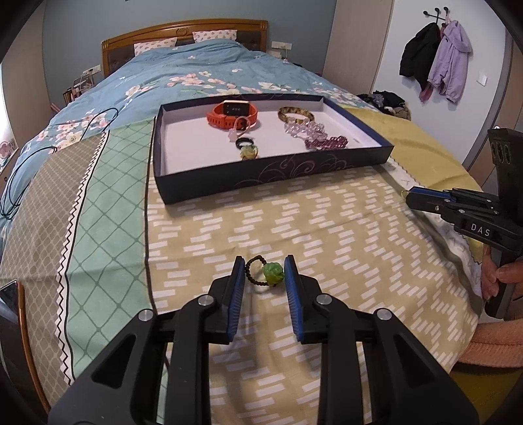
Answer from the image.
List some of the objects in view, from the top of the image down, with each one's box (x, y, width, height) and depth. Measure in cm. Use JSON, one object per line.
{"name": "shallow black box", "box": [153, 94, 241, 111], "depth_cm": 20.8}
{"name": "orange smartwatch", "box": [206, 100, 52, 30], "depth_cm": 24.3}
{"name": "black hair tie", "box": [235, 137, 19, 13], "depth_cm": 23.5}

